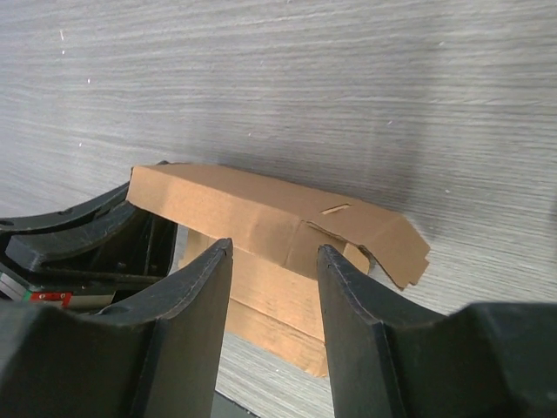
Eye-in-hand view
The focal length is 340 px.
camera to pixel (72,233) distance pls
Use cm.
Close to 18.4 cm.
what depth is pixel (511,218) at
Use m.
It's roughly 0.183 m from the lens.
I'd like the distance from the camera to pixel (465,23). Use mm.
Its depth is about 179 mm.
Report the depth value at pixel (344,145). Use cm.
About 22.5 cm from the camera.
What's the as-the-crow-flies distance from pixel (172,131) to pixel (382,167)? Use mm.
approx 190 mm
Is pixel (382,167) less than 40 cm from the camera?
Yes
